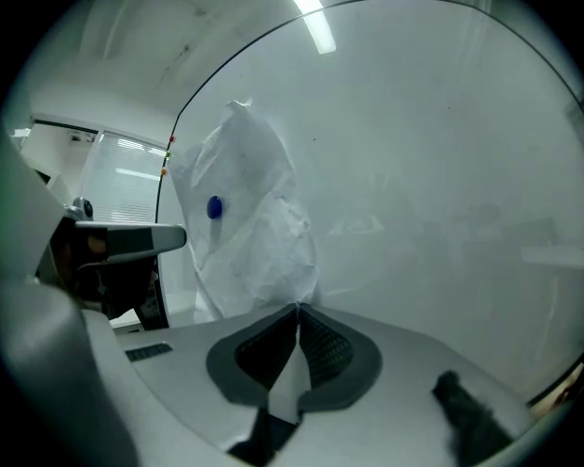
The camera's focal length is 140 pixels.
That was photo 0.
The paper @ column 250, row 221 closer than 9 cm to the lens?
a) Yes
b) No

b

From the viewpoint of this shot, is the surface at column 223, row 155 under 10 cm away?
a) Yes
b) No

b

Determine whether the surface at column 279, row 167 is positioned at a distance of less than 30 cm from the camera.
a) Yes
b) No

a

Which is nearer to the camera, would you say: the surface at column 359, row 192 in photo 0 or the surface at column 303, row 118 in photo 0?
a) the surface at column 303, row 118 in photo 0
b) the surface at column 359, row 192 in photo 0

b

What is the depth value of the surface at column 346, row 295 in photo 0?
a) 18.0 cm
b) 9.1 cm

b

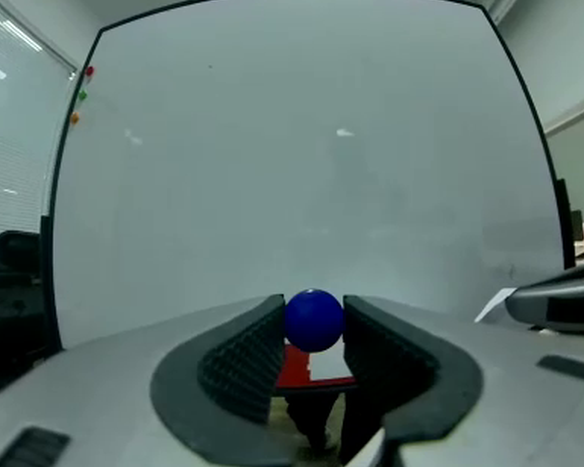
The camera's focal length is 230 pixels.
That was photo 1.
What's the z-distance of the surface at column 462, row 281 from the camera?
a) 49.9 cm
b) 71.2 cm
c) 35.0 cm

c

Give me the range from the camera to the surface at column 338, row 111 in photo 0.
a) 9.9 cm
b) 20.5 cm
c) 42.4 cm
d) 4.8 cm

a

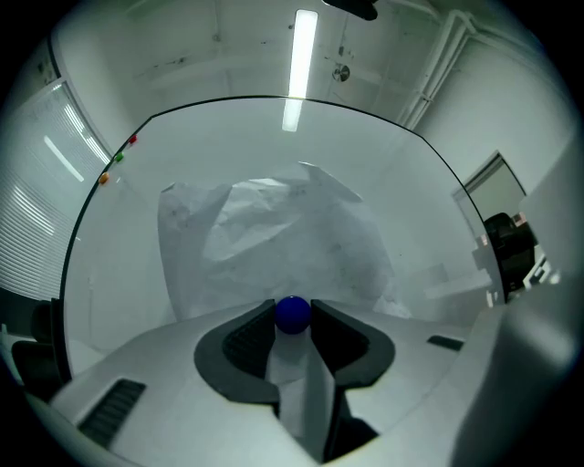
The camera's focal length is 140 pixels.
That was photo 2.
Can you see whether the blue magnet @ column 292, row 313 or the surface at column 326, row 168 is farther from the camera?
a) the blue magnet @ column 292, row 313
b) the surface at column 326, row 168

b

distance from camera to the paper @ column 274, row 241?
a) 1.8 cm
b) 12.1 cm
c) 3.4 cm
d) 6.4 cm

b

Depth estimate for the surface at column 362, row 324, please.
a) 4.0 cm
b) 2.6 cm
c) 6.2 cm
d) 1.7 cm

c

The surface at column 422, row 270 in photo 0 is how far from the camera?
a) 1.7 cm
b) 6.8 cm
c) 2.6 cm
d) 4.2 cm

b

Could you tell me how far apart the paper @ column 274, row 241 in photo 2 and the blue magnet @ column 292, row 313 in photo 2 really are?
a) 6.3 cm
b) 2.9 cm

a

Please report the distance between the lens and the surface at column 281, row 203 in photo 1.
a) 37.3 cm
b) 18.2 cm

a

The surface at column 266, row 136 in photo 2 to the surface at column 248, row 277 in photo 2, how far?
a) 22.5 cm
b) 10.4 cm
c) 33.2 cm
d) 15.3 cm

a

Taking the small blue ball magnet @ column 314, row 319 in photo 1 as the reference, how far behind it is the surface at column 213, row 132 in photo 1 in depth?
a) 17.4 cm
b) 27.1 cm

b

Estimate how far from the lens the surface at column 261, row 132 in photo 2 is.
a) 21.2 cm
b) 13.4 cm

a

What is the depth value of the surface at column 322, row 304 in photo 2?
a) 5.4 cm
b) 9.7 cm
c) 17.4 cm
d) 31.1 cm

b

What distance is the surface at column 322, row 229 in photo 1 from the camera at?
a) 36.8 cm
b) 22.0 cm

a

